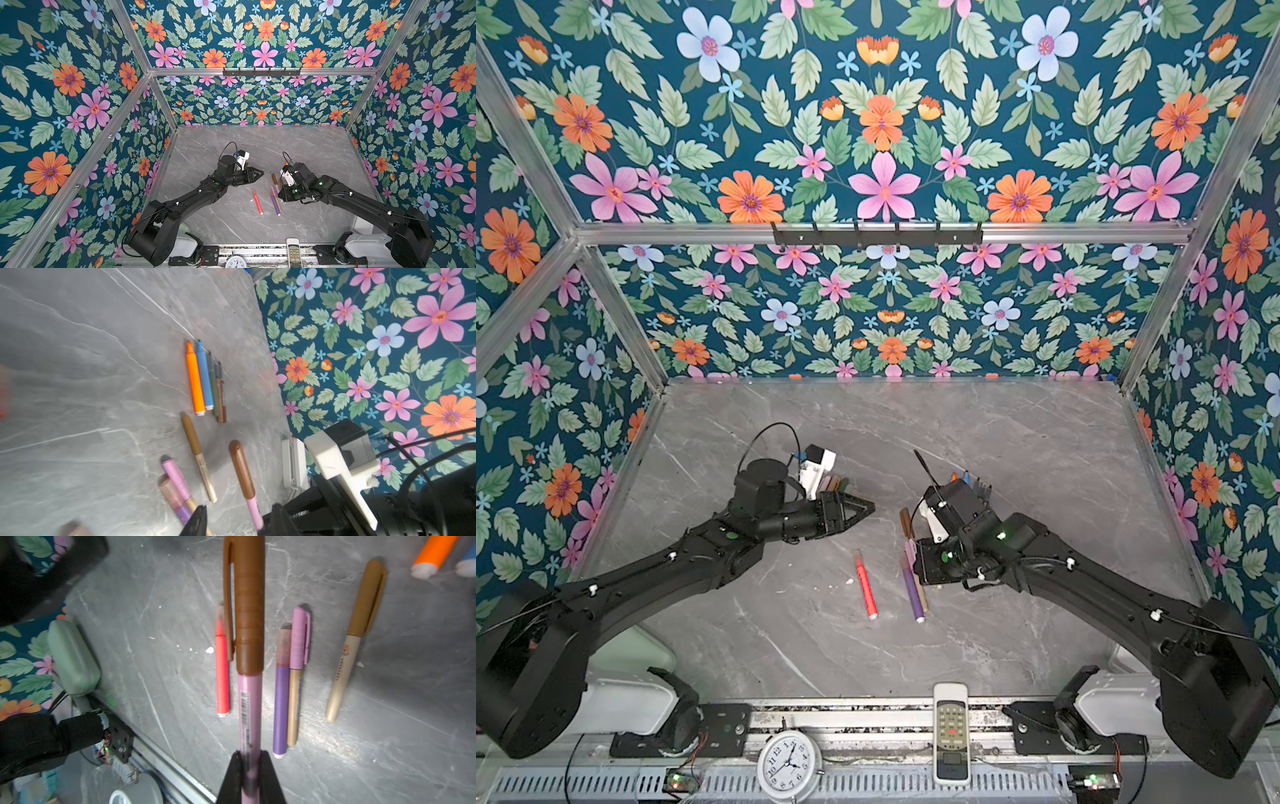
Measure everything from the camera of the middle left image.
1. Say whether the brown cap at (242, 470) is less than 4 cm from the pincer tips. Reply YES or NO.
NO
